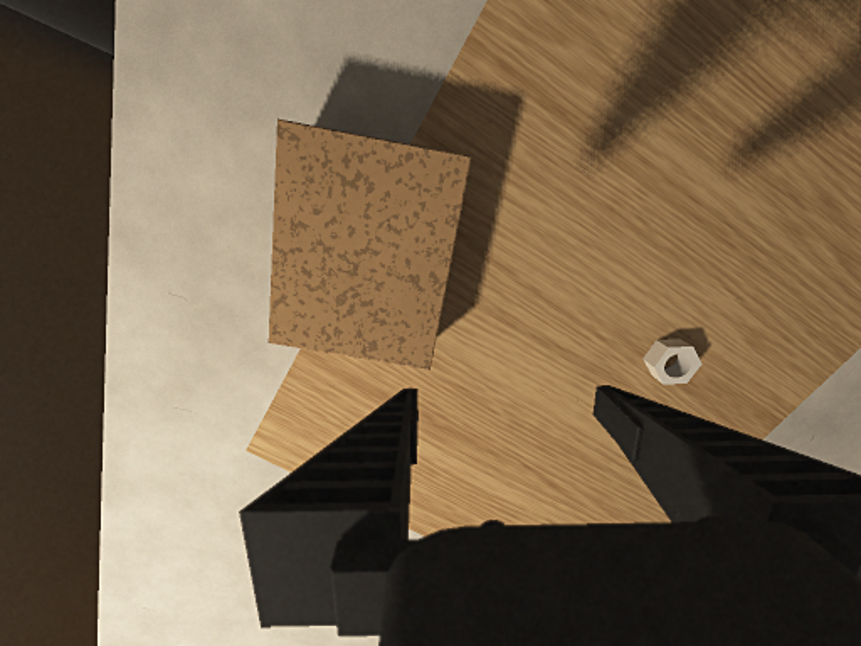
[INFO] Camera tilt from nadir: 18 deg
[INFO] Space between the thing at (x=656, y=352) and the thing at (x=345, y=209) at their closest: 141 mm
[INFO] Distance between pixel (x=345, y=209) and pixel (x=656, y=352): 209 mm
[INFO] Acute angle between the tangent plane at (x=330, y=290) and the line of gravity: 90 deg
